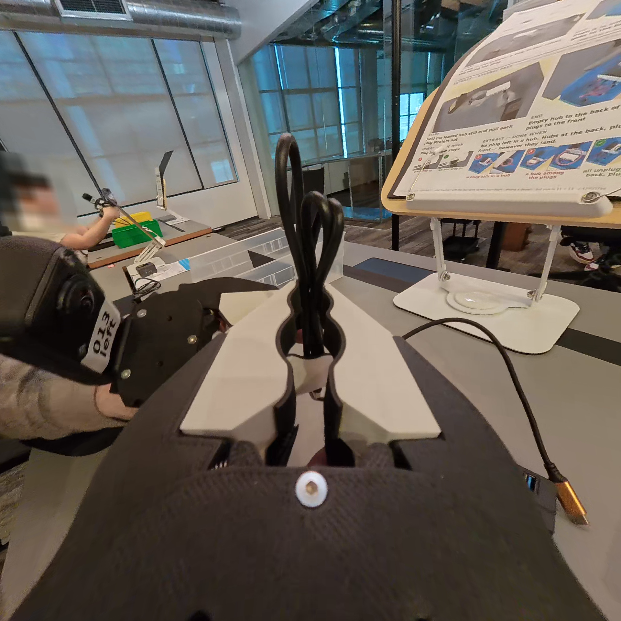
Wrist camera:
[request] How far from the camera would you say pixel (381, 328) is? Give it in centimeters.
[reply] around 9.8 centimeters
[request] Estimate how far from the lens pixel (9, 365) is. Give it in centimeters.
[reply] around 24.7 centimeters
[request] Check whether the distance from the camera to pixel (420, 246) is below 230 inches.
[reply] yes
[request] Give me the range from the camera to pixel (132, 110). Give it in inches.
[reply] around 154.6 inches
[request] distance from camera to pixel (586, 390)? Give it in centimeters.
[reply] around 27.3 centimeters
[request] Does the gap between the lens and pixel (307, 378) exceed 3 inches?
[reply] yes
